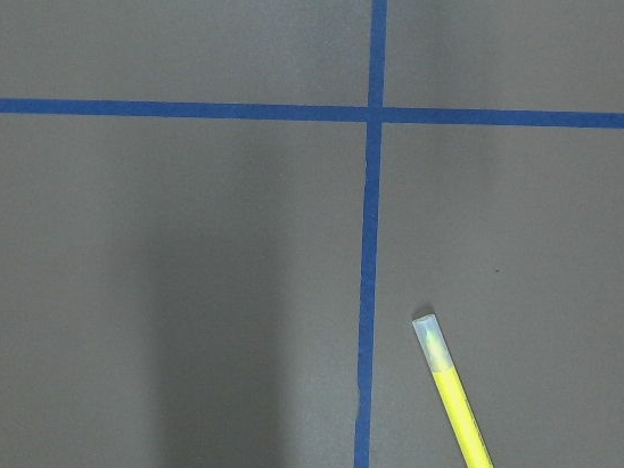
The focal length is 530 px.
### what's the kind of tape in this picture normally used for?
marking or masking off surfaces

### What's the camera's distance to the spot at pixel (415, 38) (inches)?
13.8

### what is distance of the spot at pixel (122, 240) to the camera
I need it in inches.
14.3

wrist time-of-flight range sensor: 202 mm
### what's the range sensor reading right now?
the range sensor reads 202 mm.

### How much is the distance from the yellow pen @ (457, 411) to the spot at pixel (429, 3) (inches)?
10.7

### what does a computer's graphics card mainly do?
renders images for the display

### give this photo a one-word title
crossing

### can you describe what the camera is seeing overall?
it's a plain grey surface with two blue strips crossing each other near the top. a thin yellow stick-like object with a pale, see-through-looking end lies at the lower right, running off the bottom edge. there's also a soft dark shadow on the left side.

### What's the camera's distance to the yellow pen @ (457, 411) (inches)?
13.6

